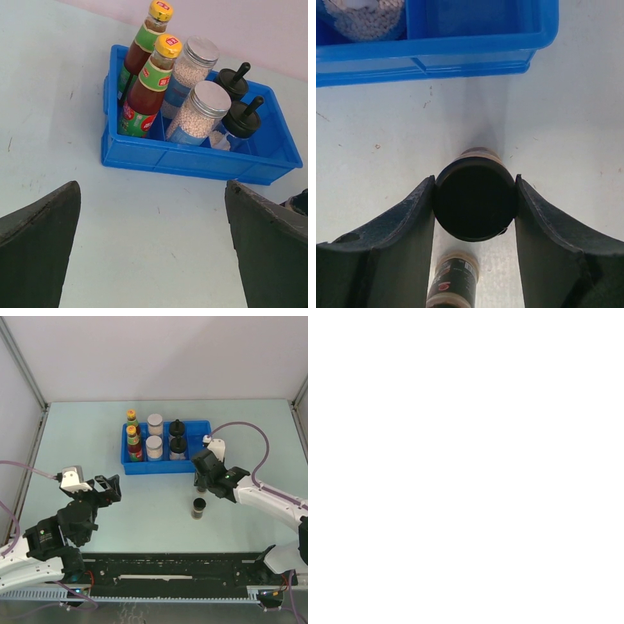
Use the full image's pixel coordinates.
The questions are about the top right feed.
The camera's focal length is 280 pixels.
i wonder if the vial seen at column 474, row 202 is wider than 0.02 metres
Yes or no?
Yes.
Pick the nearer of the tray seen at column 397, row 54 and the vial seen at column 474, row 202. Answer in a sentence.
The nearer to the camera, of the tray seen at column 397, row 54 and the vial seen at column 474, row 202, is the vial.
